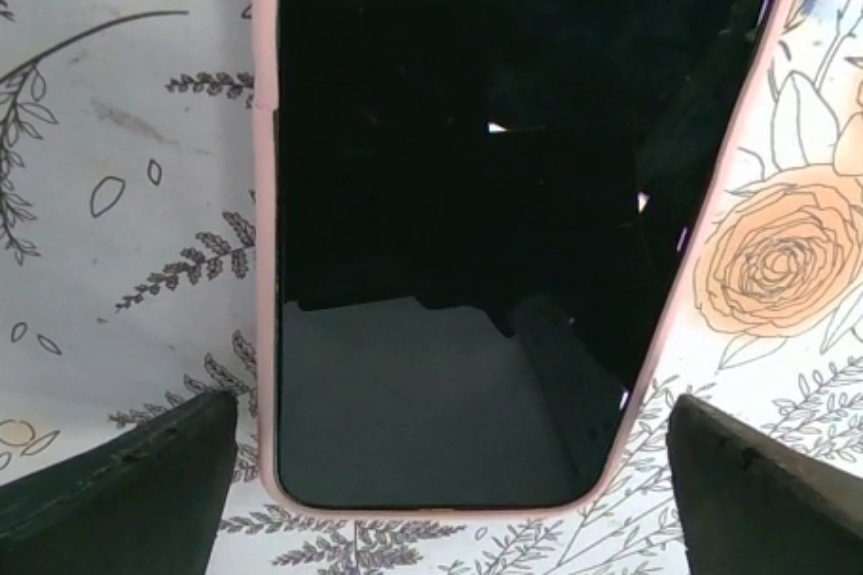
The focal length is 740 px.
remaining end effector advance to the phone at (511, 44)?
~18 mm
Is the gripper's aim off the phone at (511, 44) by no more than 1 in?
No
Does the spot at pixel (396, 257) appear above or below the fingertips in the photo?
Above
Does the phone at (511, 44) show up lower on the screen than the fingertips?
No
